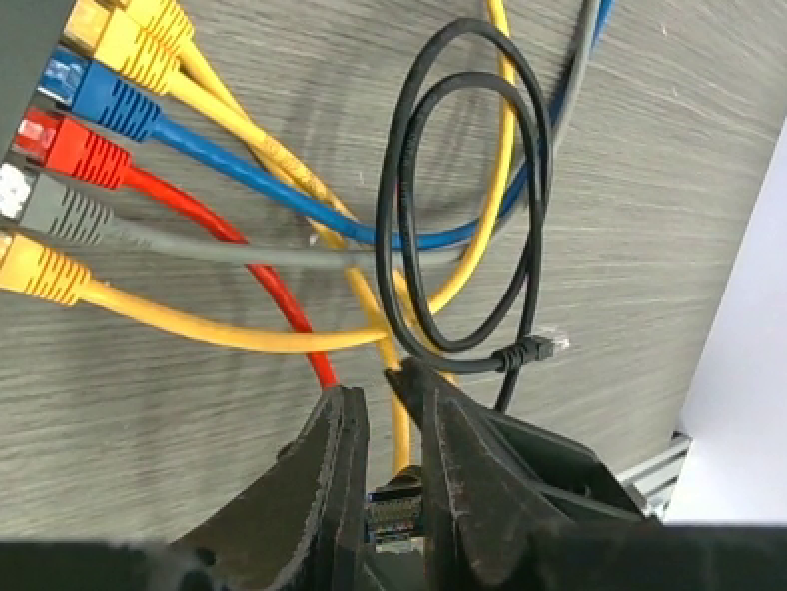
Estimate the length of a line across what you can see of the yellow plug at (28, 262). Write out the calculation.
Actual span ≈ 1.2 cm
Edge pixels: (19, 292), (35, 243)
Apparent span = √((35 - 19)² + (292 - 243)²) = 52 px
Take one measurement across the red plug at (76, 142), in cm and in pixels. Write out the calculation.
Actual span ≈ 1.3 cm
Edge pixels: (60, 173), (86, 126)
Apparent span = √((86 - 60)² + (173 - 126)²) = 54 px
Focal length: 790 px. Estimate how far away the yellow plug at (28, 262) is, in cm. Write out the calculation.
Distance = focal length · actual span / apparent span = 790 · 1.2 / 52 = 18.2 cm
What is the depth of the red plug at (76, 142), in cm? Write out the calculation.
Distance = focal length · actual span / apparent span = 790 · 1.3 / 54 = 19.0 cm
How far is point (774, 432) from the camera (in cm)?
70.9
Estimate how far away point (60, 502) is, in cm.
24.3
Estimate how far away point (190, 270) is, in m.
0.250
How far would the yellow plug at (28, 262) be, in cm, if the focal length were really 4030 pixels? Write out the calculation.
Distance = focal length · actual span / apparent span = 4030 · 1.2 / 52 = 93.0 cm
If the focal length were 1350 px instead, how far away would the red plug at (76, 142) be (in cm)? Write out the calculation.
Distance = focal length · actual span / apparent span = 1350 · 1.3 / 54 = 32.5 cm
